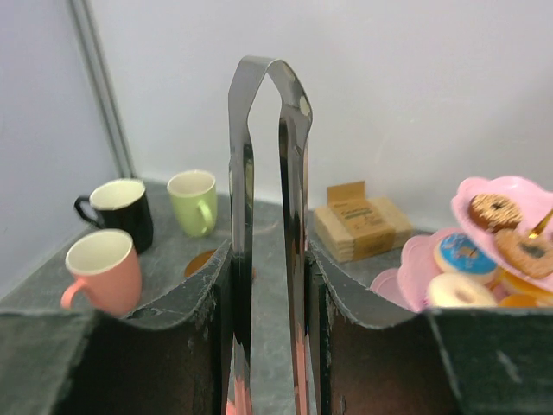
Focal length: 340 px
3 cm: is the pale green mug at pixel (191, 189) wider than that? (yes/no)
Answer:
yes
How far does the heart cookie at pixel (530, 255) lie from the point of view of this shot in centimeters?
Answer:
27.8 cm
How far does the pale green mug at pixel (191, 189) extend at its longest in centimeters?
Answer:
12.0 cm
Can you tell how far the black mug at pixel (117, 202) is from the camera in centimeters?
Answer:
55.6 cm
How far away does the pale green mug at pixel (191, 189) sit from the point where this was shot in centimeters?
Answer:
60.9 cm
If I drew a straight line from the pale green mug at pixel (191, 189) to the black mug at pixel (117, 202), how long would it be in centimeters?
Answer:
12.3 cm
